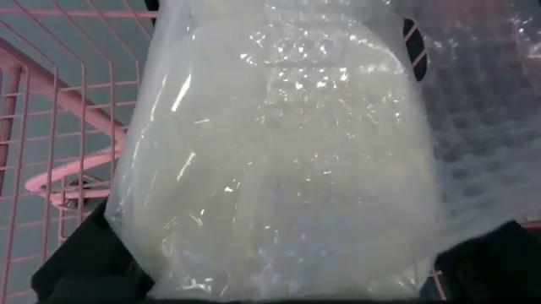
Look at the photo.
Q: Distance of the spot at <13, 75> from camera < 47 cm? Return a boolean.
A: True
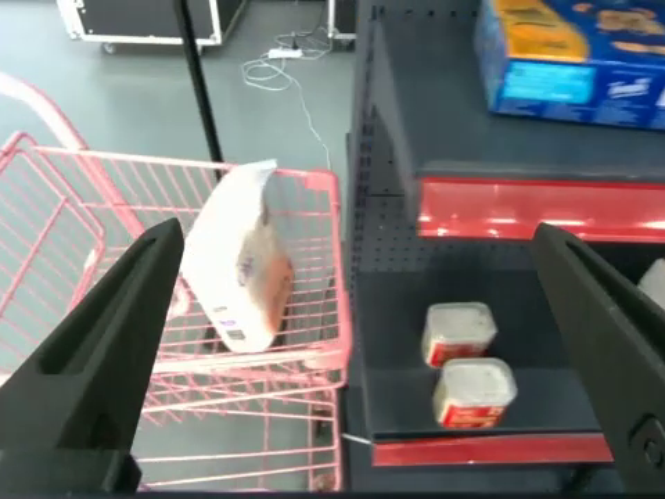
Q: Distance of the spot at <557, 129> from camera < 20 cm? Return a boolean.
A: False
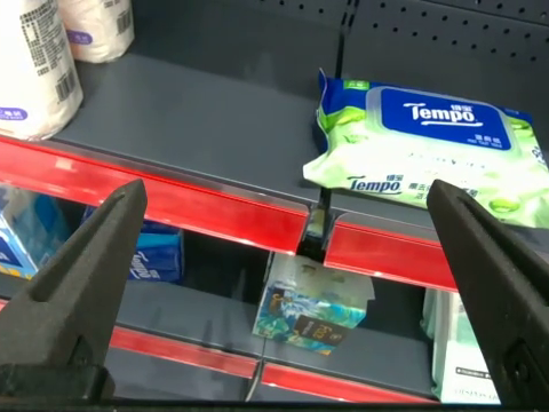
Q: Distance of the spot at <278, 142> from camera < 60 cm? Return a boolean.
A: True
